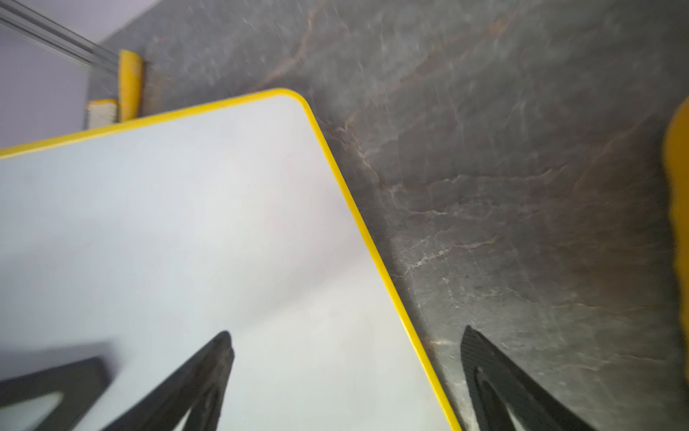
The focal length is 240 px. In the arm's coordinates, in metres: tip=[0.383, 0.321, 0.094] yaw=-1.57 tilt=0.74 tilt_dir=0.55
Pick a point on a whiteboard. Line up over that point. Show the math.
Whiteboard: pixel (186, 242)
Going straight down, the gripper lands at: (393, 309)
Offset right in the picture ≈ -0.108 m
Offset up in the picture ≈ 0.039 m
Picture right, in the arm's axes = (cos(yaw), sin(yaw)) = (cos(-1.57), sin(-1.57)) = (0.001, -1.000)
Picture up, in the arm's axes = (-sin(yaw), cos(yaw)) = (1.000, 0.001)
Move = offset right × picture right + offset up × picture up = -0.108 × (0.001, -1.000) + 0.039 × (1.000, 0.001) = (0.039, 0.108) m
Goal = tip + move = (0.383, 0.321) + (0.039, 0.108) = (0.422, 0.429) m
Distance to move = √(0.039² + 0.108²) = 0.115 m
Lined up before moving (within 0.02 m)? 0.115 ≥ 0.02, so no
